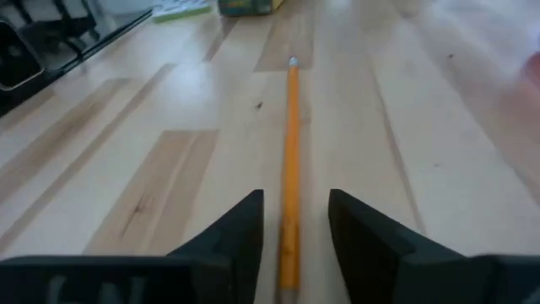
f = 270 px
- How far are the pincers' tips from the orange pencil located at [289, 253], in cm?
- Looks like 2.2 cm.
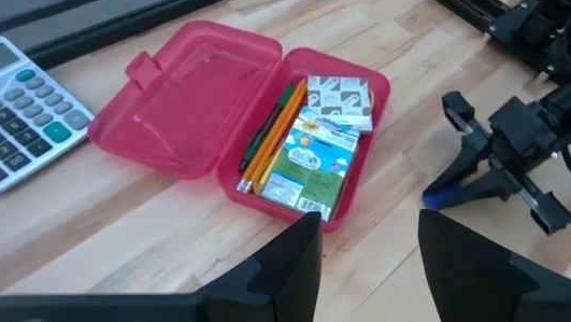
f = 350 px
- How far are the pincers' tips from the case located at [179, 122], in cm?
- Looks like 35.1 cm.
